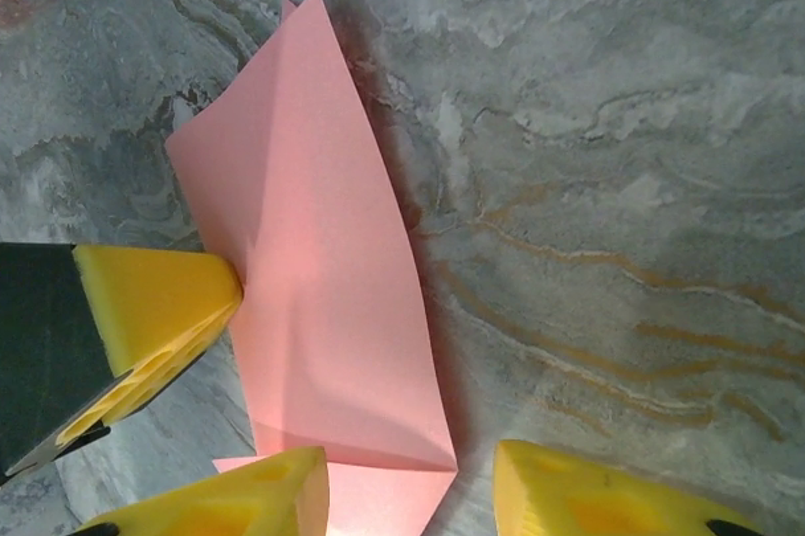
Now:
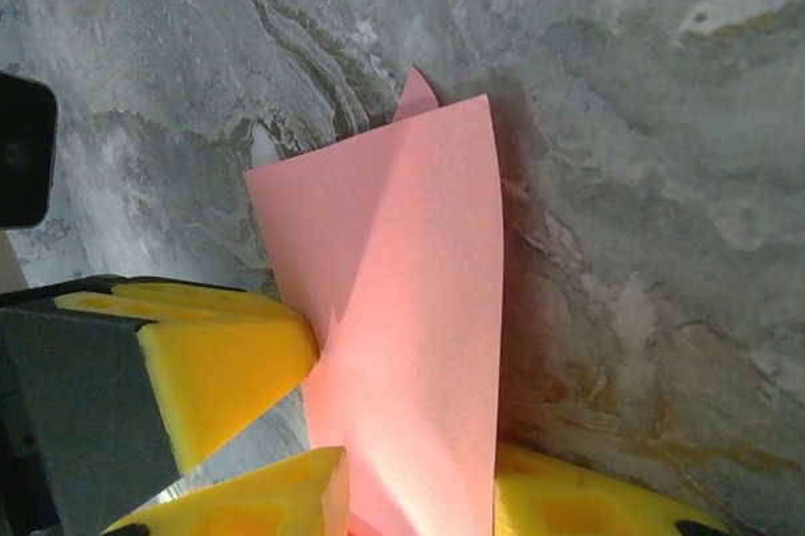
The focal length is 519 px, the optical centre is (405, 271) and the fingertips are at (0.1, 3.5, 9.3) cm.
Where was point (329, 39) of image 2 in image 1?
[228, 2]
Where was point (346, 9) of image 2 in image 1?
out of view
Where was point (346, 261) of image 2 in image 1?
[256, 183]
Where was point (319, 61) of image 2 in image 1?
[223, 22]
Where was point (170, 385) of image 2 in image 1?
[103, 296]
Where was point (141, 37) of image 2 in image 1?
[67, 59]
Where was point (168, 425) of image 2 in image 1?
[102, 332]
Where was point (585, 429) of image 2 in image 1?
[438, 236]
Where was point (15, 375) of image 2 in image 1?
out of view
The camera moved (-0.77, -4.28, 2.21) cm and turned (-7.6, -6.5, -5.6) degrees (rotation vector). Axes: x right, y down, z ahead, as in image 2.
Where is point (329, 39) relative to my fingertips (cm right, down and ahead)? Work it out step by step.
In image 1: (228, 2)
Lens distortion: small
Without the rotation = (228, 2) rotated by (7.6, 6.5, 5.6) degrees = (311, -97)
Disparity in y = -97 − 39 = -136 px
Pixels from centre = -97 − 271 = -368 px
Depth = (focal length × move down − pixels from centre × move ahead) ÷ disparity = (519 × (-4.28) − (-368) × 2.21) ÷ (-136) = (-2221.32 − (-813.28)) ÷ (-136) = -1408.04 ÷ (-136) = 10.4 cm
Right of the camera = (x − centre x) × depth ÷ focal length = (329 − 405) × 10.4 ÷ 519 = -1.5 cm
Down from the camera = (y − centre y) × depth ÷ focal length = (39 − 271) × 10.4 ÷ 519 = -4.6 cm
From the fingertips = (right, down, depth) − fingertips = (-1.5, -4.6, 10.4) − (0.1, 3.5, 9.3) = (-1.6, -8.1, 1.1) cm
Between the fingers? no
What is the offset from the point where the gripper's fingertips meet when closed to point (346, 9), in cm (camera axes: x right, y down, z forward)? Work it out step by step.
In image 1: out of view, so can't triangulate
Estimated depth ≈ 9.4 cm
Right of the camera = (x − centre x) × depth ÷ focal length = (346 − 405) × 9.4 ÷ 519 = -1.1 cm
Down from the camera = (y − centre y) × depth ÷ focal length = (9 − 271) × 9.4 ÷ 519 = -4.7 cm
From the fingertips = (right, down, depth) − fingertips = (-1.1, -4.7, 9.4) − (0.1, 3.5, 9.3) = (-1.2, -8.2, 0.1) cm
Between the fingers? no
